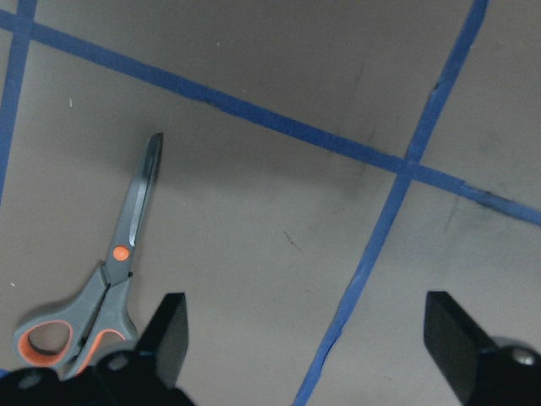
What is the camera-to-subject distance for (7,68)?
22.7 cm

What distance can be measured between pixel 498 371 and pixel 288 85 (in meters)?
0.177

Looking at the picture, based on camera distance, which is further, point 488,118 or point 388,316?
point 388,316

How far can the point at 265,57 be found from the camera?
0.736 ft

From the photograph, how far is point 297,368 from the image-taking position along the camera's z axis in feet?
0.871

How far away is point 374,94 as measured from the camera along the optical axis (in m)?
0.229

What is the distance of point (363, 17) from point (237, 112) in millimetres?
89

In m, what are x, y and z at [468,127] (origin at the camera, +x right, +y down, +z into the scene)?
(0.115, -0.044, 0.231)

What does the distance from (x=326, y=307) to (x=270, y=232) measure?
0.206 feet

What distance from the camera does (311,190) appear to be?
242 mm

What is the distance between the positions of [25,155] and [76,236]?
5.8cm

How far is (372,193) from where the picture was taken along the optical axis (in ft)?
0.792

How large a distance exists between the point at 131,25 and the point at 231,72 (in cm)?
6.2

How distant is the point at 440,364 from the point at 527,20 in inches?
7.88

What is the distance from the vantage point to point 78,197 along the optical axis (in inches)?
9.63

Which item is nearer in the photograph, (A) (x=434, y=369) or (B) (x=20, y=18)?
(B) (x=20, y=18)

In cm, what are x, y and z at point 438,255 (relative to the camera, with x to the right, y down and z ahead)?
(10.4, 3.4, 24.7)

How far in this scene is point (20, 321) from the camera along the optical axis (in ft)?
0.856

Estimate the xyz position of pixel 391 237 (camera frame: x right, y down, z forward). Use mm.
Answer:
(73, 22, 244)

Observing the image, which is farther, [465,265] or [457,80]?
[465,265]

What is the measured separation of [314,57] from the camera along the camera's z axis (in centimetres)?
22.4
